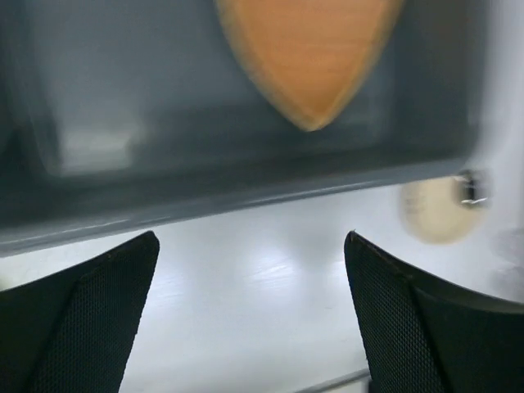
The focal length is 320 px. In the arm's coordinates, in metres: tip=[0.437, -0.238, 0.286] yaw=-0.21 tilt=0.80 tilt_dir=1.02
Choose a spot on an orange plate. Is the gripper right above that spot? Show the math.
Orange plate: at (308, 52)
Spot straight below the gripper: (205, 199)
Gap right in the picture ≈ 0.149 m
Gap up in the picture ≈ 0.164 m
Picture right, in the arm's axes = (cos(yaw), sin(yaw)) = (cos(-0.21), sin(-0.21)) = (0.978, -0.208)
Picture up, in the arm's axes = (-sin(yaw), cos(yaw)) = (0.208, 0.978)
Move = gap right * picture right + gap up * picture up = 0.149 * (0.978, -0.208) + 0.164 * (0.208, 0.978) = (0.180, 0.129) m
Goal = tip + move = (0.437, -0.238) + (0.180, 0.129) = (0.617, -0.109) m
Distance to move = sqrt(0.180^2 + 0.129^2) = 0.221 m
Lined up (within 0.02 m)? 0.221 >= 0.02, so no
